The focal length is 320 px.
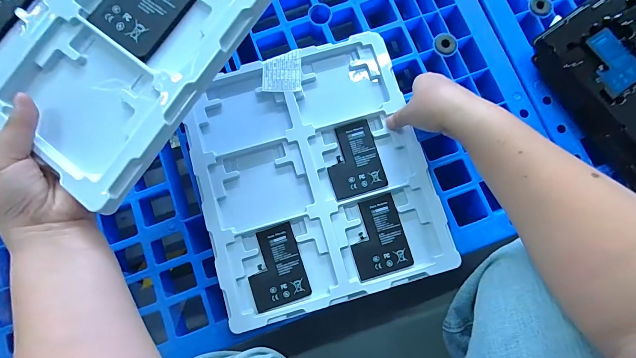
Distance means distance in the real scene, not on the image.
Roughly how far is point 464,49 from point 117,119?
0.443 m

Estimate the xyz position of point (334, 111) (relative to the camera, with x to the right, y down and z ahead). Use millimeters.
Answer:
(23, -89, 424)

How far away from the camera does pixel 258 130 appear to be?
1.351 feet

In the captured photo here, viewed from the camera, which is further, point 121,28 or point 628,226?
point 121,28

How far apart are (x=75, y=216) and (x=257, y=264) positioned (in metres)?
0.193

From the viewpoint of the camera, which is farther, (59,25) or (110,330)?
(59,25)

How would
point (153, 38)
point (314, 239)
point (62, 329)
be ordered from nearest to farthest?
1. point (62, 329)
2. point (153, 38)
3. point (314, 239)

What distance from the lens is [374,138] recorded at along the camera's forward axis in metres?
0.407

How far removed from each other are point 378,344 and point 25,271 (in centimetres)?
50.6

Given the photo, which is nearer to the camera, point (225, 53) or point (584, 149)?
point (225, 53)

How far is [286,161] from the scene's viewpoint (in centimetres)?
40.3

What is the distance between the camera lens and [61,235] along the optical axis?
8.93 inches

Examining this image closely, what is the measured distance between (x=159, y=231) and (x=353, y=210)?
244 millimetres

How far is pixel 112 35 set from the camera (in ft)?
0.838

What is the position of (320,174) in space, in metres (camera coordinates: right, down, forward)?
(0.003, -0.005, 0.397)

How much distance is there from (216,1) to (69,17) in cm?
12.1

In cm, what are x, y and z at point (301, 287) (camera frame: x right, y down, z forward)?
(-2.0, 12.9, 37.9)

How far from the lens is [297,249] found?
1.268 feet

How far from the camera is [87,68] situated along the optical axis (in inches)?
10.28

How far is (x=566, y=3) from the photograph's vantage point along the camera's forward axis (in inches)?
17.52

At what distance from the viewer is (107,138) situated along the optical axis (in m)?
0.247

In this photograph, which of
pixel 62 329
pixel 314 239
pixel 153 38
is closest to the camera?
pixel 62 329

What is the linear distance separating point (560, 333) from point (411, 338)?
1.129 ft
